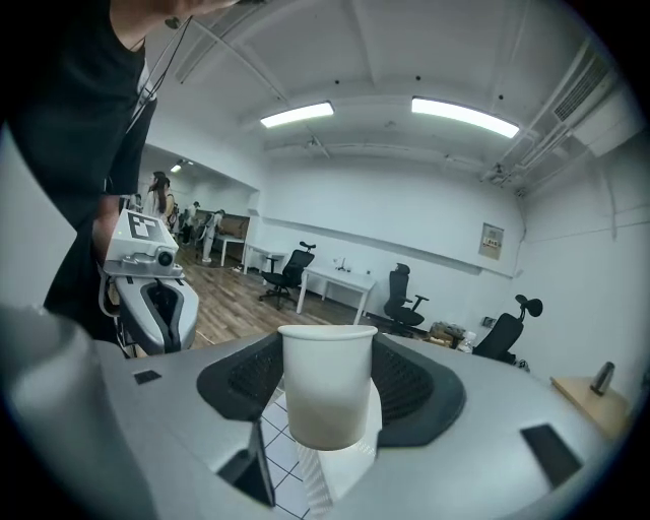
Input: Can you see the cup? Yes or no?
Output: yes
